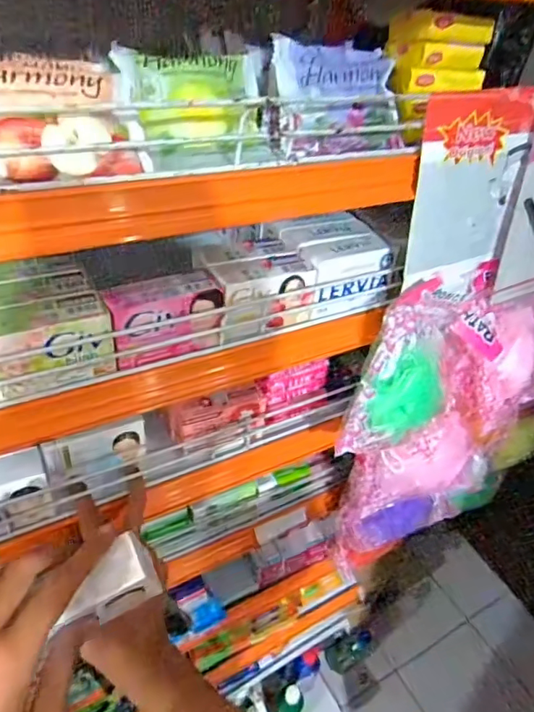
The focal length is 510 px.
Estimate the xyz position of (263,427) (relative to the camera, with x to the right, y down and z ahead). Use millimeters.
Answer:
(-4, 79, 556)

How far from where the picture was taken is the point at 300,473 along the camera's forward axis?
0.673m

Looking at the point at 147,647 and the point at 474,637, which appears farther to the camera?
the point at 474,637

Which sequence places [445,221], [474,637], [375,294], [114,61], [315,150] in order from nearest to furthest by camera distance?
[114,61] → [315,150] → [445,221] → [375,294] → [474,637]

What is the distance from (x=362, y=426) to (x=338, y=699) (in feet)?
3.660

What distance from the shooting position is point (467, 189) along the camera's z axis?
447 millimetres

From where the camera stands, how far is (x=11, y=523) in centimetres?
44.3

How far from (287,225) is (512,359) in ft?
0.940

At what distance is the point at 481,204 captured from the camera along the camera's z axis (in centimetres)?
46.5

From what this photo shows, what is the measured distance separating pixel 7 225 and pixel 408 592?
1548 mm

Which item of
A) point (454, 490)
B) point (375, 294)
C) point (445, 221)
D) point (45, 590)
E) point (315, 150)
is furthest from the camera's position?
point (454, 490)

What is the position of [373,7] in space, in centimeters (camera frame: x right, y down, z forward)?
(8.7, -28.5, 41.7)

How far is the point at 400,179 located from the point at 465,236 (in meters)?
0.099

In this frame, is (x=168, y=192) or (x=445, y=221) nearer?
(x=168, y=192)

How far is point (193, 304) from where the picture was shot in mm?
404

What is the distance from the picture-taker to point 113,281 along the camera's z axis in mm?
406

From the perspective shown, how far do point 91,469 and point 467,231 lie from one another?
0.416m

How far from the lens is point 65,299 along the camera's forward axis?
37.4cm

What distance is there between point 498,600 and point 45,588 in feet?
5.120

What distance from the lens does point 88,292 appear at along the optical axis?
1.266ft

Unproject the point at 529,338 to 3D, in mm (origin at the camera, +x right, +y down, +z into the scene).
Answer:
(290, -20, 563)

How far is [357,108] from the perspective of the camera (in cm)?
38.8

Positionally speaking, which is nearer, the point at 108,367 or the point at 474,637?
the point at 108,367
